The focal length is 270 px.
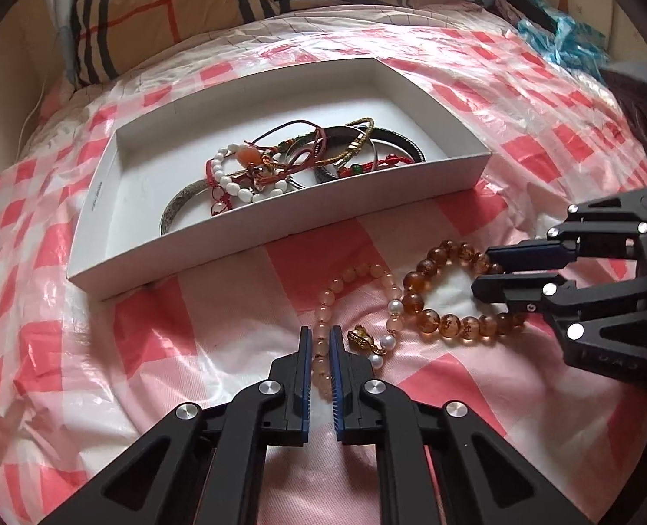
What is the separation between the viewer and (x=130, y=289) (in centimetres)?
13.9

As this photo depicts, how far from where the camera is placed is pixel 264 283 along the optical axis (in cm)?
13.9

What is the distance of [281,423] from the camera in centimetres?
6.9

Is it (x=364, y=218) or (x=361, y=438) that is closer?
(x=361, y=438)

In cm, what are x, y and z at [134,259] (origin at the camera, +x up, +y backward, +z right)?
(0.2, -12.1, -10.4)

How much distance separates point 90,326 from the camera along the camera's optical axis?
12.5 centimetres

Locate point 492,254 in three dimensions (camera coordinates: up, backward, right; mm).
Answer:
(6, -138, 102)

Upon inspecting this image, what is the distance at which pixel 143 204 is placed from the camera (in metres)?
0.18

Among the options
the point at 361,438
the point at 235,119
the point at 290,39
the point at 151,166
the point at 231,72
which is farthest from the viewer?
the point at 290,39

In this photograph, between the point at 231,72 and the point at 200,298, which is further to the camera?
the point at 231,72

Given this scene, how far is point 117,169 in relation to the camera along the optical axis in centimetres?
19.1

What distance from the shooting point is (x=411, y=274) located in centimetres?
13.2

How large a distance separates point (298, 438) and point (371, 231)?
0.383 ft

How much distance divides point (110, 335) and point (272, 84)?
26.0 cm

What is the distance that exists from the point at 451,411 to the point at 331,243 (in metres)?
0.11

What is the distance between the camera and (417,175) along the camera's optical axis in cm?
14.4

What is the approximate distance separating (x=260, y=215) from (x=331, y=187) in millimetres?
38

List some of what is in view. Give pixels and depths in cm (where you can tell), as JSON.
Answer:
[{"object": "pale pink bead bracelet", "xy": [353, 273]}, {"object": "red-and-white checked plastic sheet", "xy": [100, 354], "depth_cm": 11.7}, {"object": "plaid pillow", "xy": [153, 24]}, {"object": "blue plastic bag", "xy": [566, 32]}, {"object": "white box", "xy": [274, 228], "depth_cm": 14.3}]
